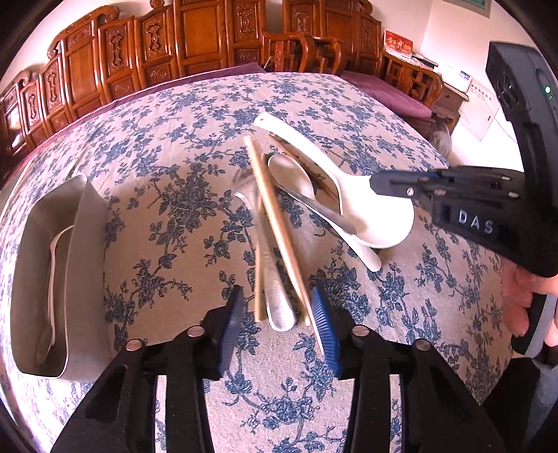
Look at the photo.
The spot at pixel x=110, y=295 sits 147 mm from the camera.
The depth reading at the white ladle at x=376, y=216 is 155 mm.
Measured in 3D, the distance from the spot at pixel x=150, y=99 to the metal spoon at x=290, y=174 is 455 mm.
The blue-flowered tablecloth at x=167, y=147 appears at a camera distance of 260 mm.
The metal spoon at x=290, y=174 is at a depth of 215 mm.
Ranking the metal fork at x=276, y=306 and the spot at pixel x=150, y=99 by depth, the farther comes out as the spot at pixel x=150, y=99.
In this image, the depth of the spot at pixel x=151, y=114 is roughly 328 mm.
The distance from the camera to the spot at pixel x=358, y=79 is 829 mm.
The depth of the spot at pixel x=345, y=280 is 173 mm.
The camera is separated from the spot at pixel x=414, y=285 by 173 mm.
